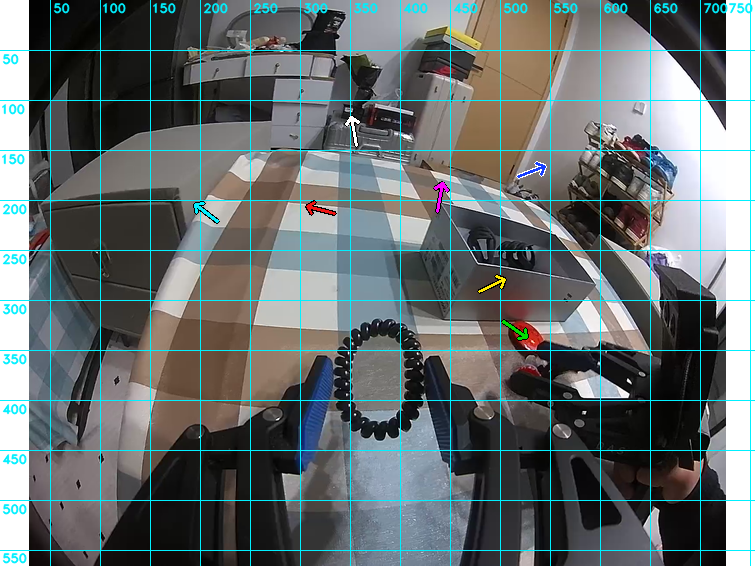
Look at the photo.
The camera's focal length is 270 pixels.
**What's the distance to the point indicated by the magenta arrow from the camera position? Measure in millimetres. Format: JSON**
{"value_mm": 475}

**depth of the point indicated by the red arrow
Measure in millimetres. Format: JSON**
{"value_mm": 308}

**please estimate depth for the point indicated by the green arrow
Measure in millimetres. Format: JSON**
{"value_mm": 225}

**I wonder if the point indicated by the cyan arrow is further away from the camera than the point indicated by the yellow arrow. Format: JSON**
{"value": true}

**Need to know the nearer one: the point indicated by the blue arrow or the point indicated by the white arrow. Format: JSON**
{"value": "point indicated by the white arrow"}

